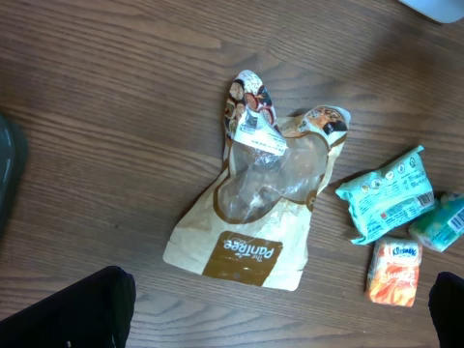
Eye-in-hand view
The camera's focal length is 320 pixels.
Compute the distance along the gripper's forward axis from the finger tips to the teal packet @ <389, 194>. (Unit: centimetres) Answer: Estimated 24 centimetres.
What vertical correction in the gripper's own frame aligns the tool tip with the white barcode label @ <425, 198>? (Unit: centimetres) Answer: Go 11 centimetres down.
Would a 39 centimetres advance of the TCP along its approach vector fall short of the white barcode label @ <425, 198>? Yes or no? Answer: no
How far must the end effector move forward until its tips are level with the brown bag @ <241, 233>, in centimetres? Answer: The brown bag @ <241, 233> is 18 centimetres ahead.
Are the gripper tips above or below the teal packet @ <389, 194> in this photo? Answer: In the photo, the gripper tips are below the teal packet @ <389, 194>.
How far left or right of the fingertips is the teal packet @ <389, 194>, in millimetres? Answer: Around 123 millimetres to the right.
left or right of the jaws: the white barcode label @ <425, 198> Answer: Looks like right.
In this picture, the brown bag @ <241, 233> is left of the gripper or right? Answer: Should be left.
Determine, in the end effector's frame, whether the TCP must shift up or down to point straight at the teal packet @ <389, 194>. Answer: It's down.
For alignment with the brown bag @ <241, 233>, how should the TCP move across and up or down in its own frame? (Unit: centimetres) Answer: It's 4 centimetres to the left and 12 centimetres down.
